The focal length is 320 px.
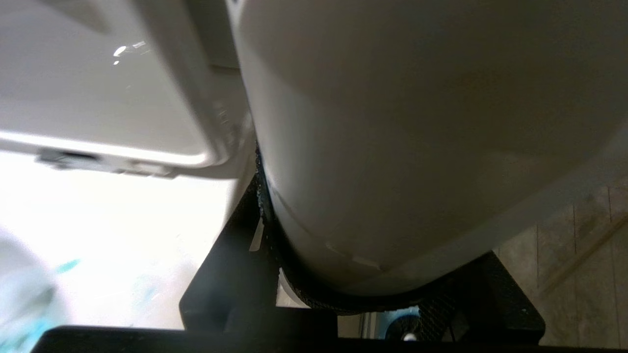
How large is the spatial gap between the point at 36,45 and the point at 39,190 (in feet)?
0.428

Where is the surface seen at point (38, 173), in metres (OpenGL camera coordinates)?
(-0.192, 0.002, -0.219)

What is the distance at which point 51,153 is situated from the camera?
208 millimetres

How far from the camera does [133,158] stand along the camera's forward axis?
8.14 inches

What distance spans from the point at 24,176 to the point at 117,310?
11.4 cm

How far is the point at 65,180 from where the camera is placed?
0.221 meters

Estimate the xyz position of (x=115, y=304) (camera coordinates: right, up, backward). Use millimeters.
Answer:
(-144, -93, -228)

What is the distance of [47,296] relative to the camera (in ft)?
0.720

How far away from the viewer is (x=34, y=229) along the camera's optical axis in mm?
212

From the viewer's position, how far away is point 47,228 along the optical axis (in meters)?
0.214

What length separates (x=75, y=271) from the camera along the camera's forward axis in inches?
8.77

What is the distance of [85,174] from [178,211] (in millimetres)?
68

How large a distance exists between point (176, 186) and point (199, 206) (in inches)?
0.90

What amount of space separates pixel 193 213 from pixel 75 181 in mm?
82

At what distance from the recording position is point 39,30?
0.124 meters

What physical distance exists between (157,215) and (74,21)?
147mm

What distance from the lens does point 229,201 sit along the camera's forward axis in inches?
9.77

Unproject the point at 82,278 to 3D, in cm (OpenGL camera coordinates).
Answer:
(-16.5, -7.2, -22.4)
